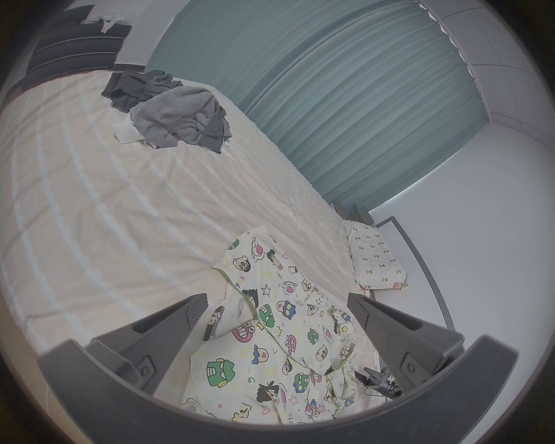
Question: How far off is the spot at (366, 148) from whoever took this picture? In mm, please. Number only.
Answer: 1232

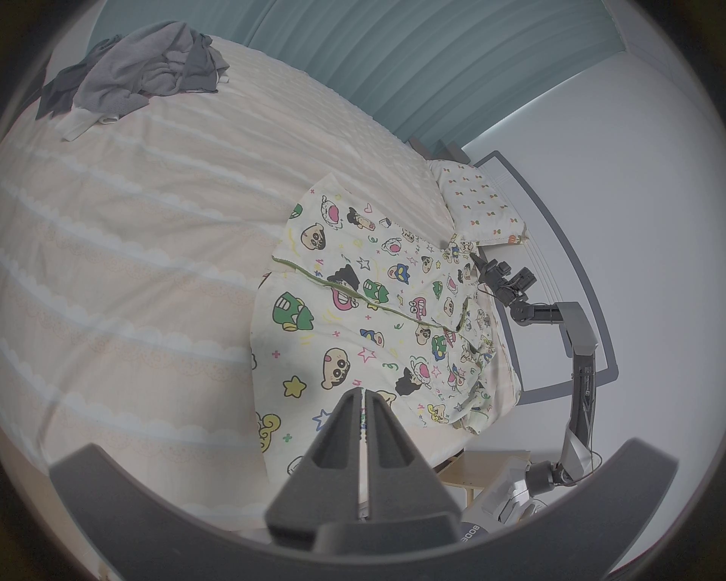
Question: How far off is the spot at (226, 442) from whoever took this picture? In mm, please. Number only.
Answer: 122

